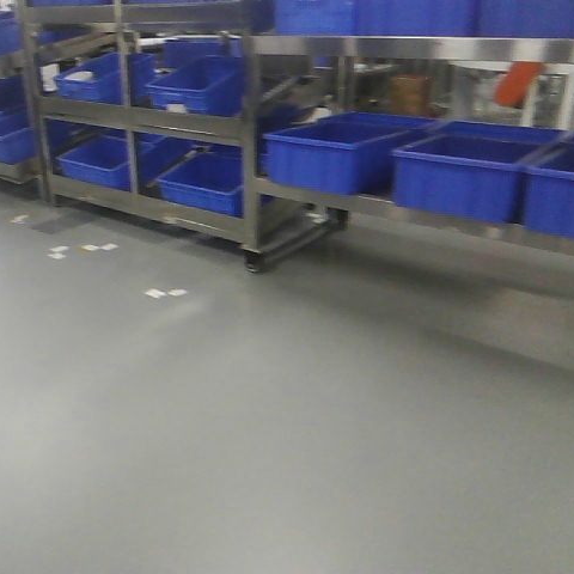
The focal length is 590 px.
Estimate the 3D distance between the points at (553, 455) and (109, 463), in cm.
104.6
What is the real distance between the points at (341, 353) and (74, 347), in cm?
84.0
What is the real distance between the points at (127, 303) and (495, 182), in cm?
126.2
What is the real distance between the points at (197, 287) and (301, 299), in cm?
38.9
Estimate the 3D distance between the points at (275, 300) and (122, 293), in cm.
56.7
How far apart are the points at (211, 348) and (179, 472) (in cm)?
58.4
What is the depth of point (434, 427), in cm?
147.7
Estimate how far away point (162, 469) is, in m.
1.373
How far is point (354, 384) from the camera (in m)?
1.664
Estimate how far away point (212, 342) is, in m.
1.928
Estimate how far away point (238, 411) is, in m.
1.563
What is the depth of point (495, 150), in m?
1.972
